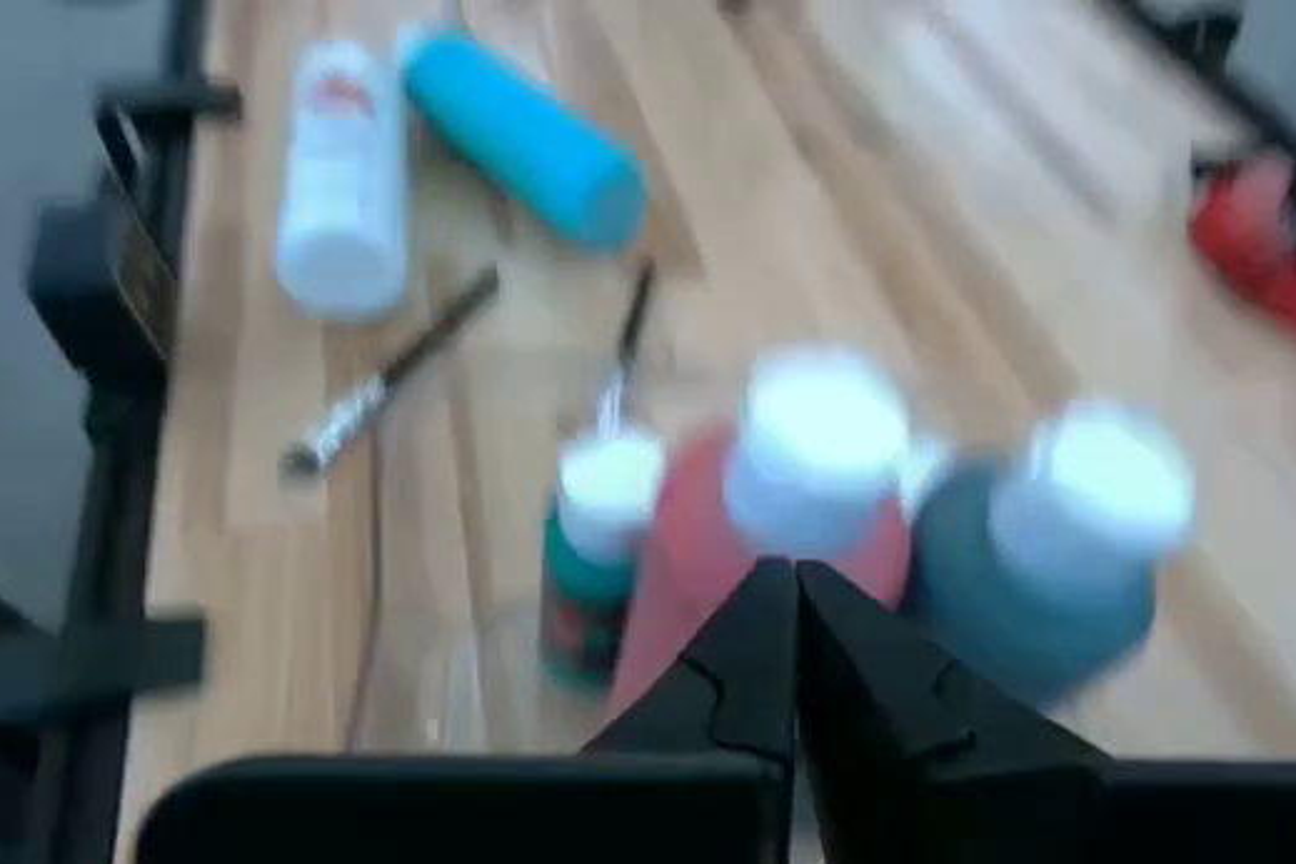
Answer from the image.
Input: For the white bottle @ (343, 216), the stationary target, which direction must the white cap @ (825, 428) be moved horizontally in the image?
Output: left
Input: On the screen, to get to the white cap @ (825, 428), which vertical direction does the teal tube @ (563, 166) need to take?
Output: down
Input: Say whether the white cap @ (825, 428) appears up or down from the white bottle @ (343, 216) in the image.
Output: down
